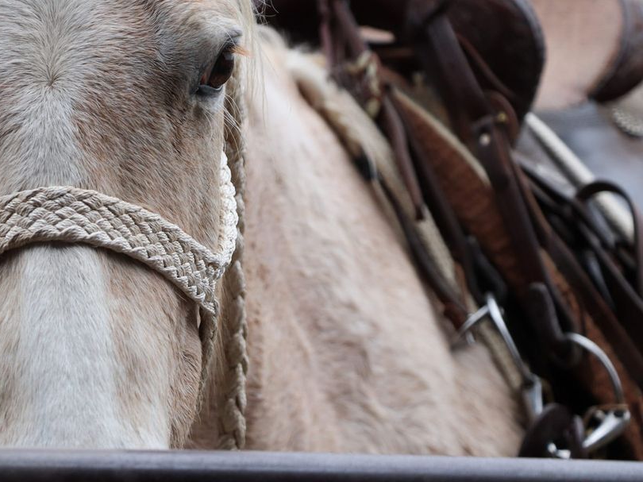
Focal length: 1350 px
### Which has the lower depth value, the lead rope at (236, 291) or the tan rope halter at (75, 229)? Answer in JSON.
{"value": "tan rope halter"}

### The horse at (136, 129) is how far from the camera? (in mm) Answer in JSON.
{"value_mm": 771}

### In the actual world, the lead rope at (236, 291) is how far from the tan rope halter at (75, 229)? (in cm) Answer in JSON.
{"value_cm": 19.1}

